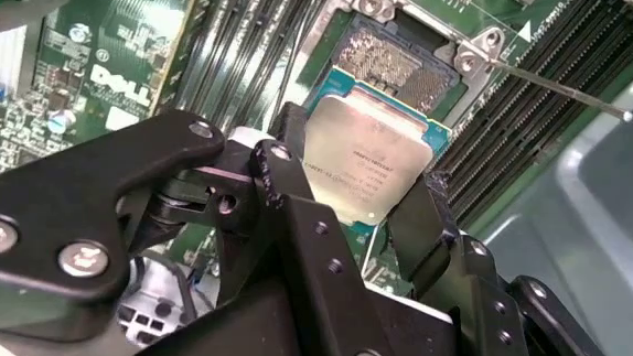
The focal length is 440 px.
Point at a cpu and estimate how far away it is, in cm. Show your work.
Position in the image: (367, 170)
Endpoints: (305, 125), (413, 184)
Apparent size = sqrt((413 - 305)^2 + (184 - 125)^2) = 123 px
Real size ≈ 4.2 cm
Depth = focal length * real size / apparent size = 440 * 4.2 / 123 = 15.0 cm
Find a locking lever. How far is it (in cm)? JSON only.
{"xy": [560, 87], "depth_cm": 13.6}
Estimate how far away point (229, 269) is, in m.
0.10
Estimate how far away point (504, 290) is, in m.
0.11
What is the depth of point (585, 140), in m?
0.20
